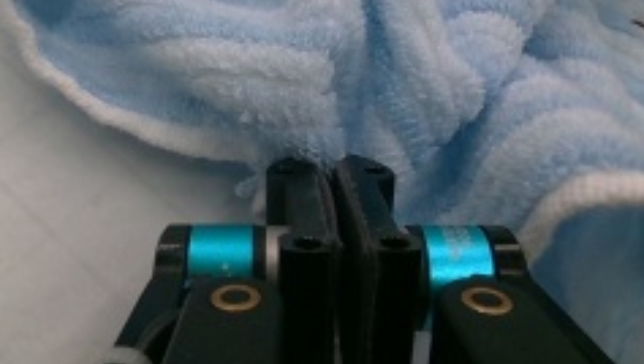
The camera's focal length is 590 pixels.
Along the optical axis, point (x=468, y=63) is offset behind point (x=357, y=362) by 0.031 m.
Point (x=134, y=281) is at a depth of 0.106 m.
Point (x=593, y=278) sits 0.100 m from the camera.
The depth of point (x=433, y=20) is 0.113 m.
